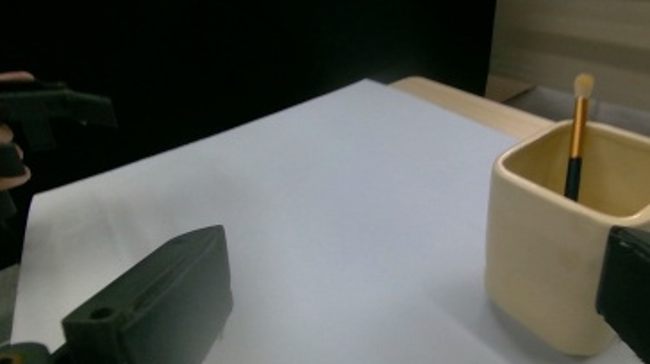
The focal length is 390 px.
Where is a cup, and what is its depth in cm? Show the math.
Location: (641, 175)
Edges: (512, 317), (628, 132)
Size in pixels = √((628 − 512)² + (317 − 132)²) = 218 px
True size ≈ 12.9 cm
Distance from the camera = focal length × true size ÷ size in pixels = 390 × 12.9 ÷ 218 = 23.1 cm
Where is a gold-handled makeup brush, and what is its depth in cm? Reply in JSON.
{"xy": [584, 81], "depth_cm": 22.5}
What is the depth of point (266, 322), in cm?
28.2
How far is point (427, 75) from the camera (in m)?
1.191
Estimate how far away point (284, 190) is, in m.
0.418
